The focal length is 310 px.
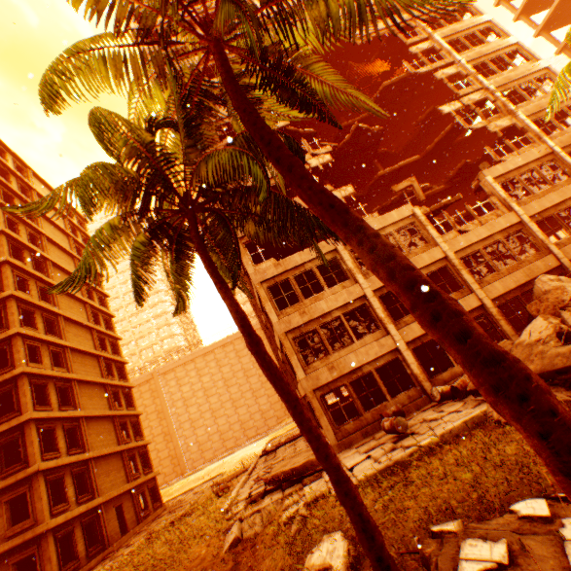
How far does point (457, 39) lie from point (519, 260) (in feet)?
60.6

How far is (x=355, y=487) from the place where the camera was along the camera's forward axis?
4117 mm

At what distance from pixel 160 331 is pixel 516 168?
69.6m

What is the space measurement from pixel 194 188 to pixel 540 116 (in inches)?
1015

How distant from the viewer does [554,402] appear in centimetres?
237

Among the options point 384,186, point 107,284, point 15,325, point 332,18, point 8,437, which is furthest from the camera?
point 107,284

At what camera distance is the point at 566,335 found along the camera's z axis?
9461 millimetres

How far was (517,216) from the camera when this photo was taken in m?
17.8

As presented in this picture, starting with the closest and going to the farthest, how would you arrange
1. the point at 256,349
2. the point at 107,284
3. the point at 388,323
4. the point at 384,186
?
the point at 256,349 → the point at 388,323 → the point at 384,186 → the point at 107,284

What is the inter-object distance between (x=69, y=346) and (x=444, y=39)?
38317mm

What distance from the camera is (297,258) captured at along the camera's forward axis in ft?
55.7

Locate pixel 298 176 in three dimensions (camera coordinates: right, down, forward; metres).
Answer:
(0.16, -1.39, 3.97)

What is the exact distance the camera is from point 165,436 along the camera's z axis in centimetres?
5451

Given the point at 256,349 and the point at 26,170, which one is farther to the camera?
the point at 26,170

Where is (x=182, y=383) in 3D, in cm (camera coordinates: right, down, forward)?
(-1933, 1837, 5774)

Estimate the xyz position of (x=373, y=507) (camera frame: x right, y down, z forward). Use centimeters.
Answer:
(186, 472, 669)

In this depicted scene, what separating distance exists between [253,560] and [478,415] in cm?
778

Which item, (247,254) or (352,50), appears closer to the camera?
(247,254)

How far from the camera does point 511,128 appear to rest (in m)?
21.6

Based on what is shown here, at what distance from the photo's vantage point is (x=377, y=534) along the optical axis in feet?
12.9

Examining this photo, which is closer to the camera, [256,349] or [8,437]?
[256,349]

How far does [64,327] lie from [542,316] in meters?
32.4

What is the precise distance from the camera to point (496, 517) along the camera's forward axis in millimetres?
4762
